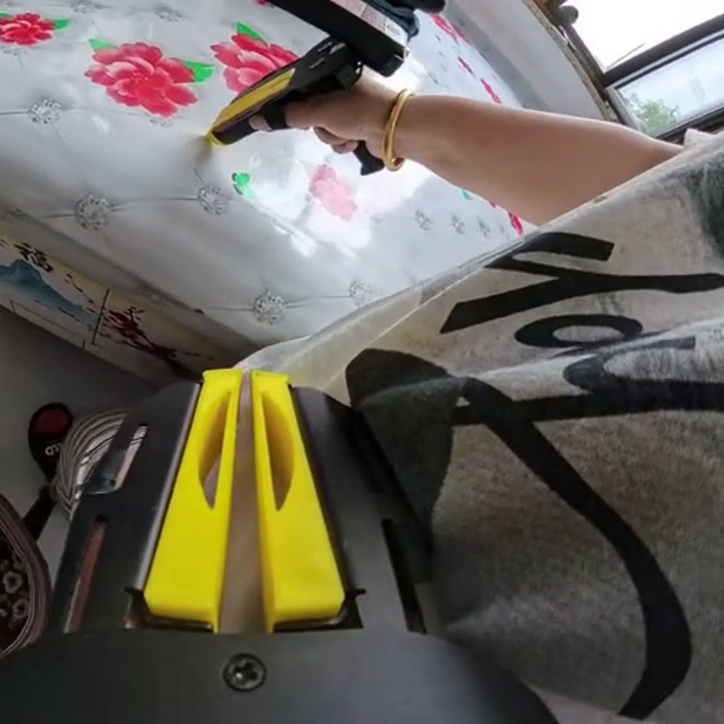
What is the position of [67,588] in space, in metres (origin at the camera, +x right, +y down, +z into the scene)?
(-0.049, 0.041, 0.047)

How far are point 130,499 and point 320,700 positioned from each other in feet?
0.174

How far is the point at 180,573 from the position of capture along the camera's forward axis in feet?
0.189

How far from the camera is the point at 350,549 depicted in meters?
0.070

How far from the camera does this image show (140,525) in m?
0.062

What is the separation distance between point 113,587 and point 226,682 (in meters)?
0.027

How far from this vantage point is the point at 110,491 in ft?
0.217

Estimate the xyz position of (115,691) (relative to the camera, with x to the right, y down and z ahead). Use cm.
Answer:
(-3.0, 4.7, 3.4)

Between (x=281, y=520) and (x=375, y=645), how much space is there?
0.104 ft

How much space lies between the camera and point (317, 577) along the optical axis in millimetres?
65

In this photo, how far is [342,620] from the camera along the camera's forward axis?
0.200ft

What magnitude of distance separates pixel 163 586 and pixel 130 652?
1.6 centimetres

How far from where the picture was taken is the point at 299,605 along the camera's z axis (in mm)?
59

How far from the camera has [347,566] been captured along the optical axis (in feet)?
0.221

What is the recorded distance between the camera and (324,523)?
76mm

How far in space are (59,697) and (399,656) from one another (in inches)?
2.00

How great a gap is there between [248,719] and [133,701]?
0.054 ft

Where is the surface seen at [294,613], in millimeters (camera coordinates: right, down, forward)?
(-10, 44, 59)
